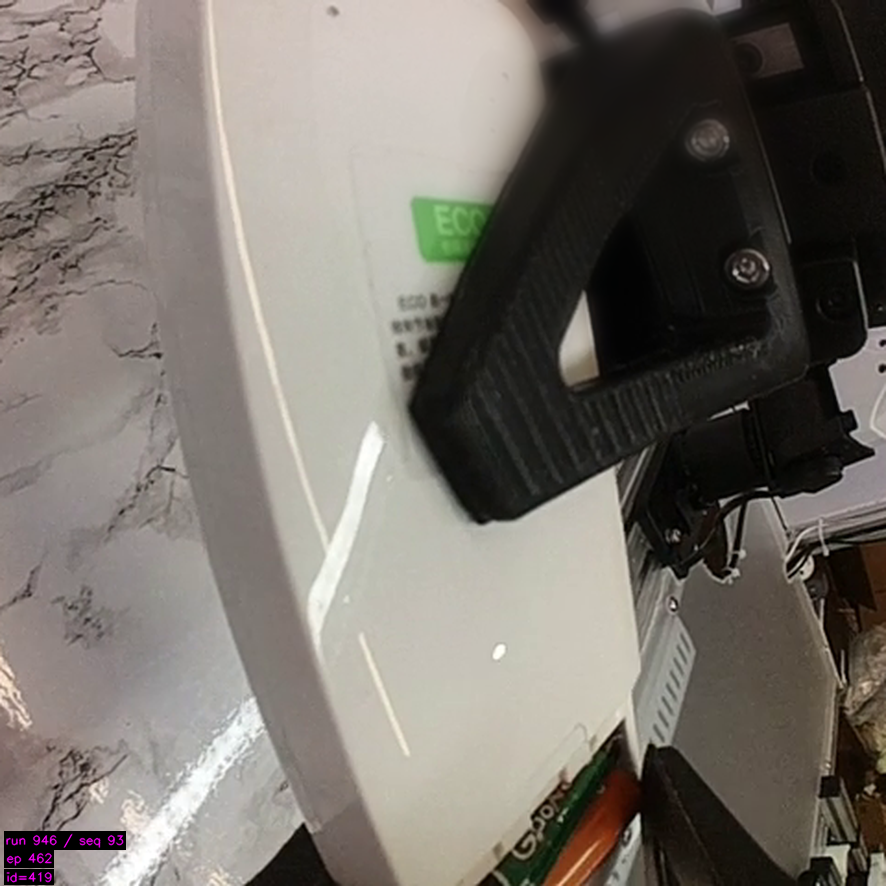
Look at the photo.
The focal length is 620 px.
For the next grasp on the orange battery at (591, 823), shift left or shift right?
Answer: Right
